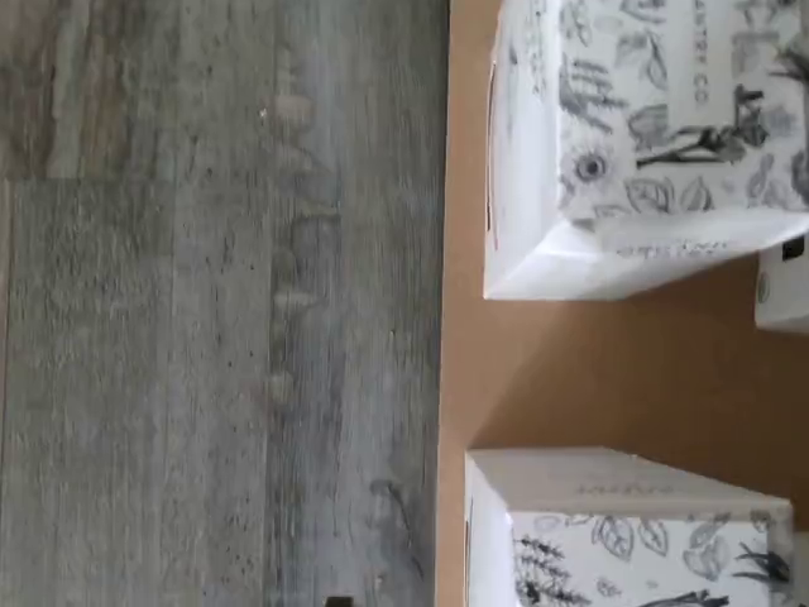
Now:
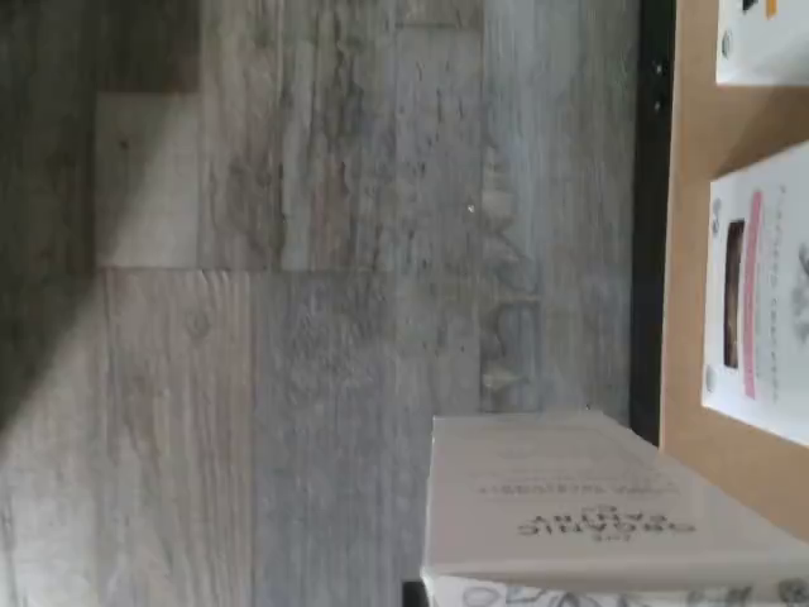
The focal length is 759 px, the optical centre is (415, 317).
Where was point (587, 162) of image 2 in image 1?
[390, 66]
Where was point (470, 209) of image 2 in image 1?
[263, 114]
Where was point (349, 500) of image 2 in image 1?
[114, 439]
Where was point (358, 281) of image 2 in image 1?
[134, 189]
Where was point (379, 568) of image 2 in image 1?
[147, 520]
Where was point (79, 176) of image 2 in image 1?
out of view
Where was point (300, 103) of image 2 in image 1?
[78, 2]
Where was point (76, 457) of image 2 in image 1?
out of view
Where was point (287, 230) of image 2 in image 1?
[56, 134]
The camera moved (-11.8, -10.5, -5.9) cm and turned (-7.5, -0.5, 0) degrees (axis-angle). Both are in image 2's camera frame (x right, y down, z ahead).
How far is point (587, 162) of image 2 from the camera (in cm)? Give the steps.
In image 1: (390, 66)
Lens distortion: small
Without the rotation = (390, 66) rotated by (7.5, 0.5, 0) degrees = (395, -50)
Shift in y = -50 - 162 = -212 px
Pixels from centre = -50 - 317 = -367 px
Depth = (focal length × move down - pixels from centre × move ahead) / shift = (759 × (-10.5) - (-367) × (-5.9)) / (-212) = (-7969.5 - 2165.3) / (-212) = -10134.8 / (-212) = 47.8 cm
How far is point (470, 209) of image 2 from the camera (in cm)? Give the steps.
In image 1: (263, 114)
Lens distortion: small
Without the rotation = (263, 114) rotated by (7.5, 0.5, 0) degrees = (263, 3)
Shift in x = 263 - 470 = -207 px
Pixels from centre = 263 - 415 = -152 px
Depth = (focal length × move right - pixels from centre × move ahead) / shift = (759 × (-11.8) - (-152) × (-5.9)) / (-207) = (-8956.2 - 896.8) / (-207) = -9853 / (-207) = 47.6 cm
